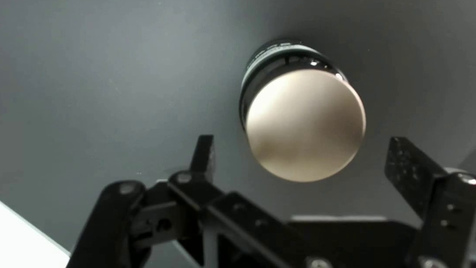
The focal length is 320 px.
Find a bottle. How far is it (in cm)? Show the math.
Location: (304, 125)
Endpoints: (248, 144), (345, 77)
Apparent size = √((345 - 248)² + (144 - 77)²) = 118 px
Real size ≈ 5.7 cm
Distance = focal length × real size / apparent size = 320 × 5.7 / 118 = 15.5 cm
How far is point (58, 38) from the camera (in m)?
0.257
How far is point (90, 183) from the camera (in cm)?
29.7
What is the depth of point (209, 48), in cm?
25.6
